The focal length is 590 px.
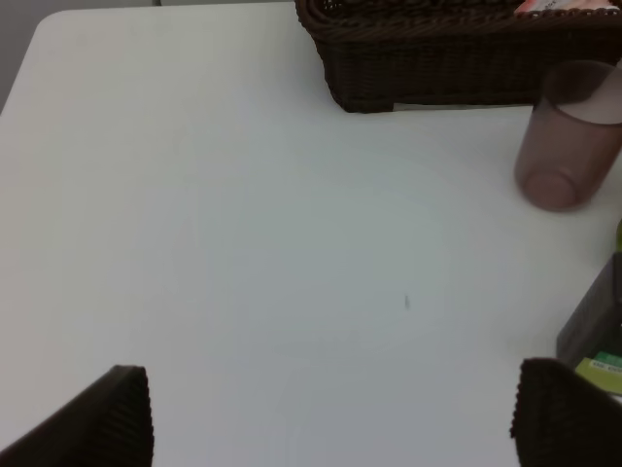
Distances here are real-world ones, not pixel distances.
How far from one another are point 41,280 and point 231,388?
180 mm

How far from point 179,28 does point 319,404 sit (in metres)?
0.473

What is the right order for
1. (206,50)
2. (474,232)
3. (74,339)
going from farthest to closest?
(206,50) → (474,232) → (74,339)

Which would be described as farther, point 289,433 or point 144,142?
point 144,142

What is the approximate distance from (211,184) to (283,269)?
0.115 m

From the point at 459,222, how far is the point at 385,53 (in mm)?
154

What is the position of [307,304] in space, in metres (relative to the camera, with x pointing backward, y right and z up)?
(-0.446, -0.002, -0.056)

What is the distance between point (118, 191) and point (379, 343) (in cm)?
26.6

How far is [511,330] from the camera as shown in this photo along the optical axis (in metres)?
0.429

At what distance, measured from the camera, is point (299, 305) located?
0.445 m

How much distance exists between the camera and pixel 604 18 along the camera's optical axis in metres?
0.458

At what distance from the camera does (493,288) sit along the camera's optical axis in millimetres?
451

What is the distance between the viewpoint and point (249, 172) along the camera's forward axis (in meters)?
0.534

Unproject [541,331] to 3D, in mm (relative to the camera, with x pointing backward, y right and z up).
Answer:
(-428, 166, -73)

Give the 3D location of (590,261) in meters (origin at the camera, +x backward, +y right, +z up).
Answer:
(-0.465, 0.218, -0.025)

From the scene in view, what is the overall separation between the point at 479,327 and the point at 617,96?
19.6cm

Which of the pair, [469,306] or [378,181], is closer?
[469,306]

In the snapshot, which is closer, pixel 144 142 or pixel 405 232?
pixel 405 232

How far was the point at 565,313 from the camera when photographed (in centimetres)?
43.7

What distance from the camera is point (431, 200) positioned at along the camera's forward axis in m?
0.507

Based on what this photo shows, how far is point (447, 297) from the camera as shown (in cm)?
44.7

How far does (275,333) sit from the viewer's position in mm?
430

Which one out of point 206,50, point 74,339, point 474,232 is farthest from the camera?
point 206,50
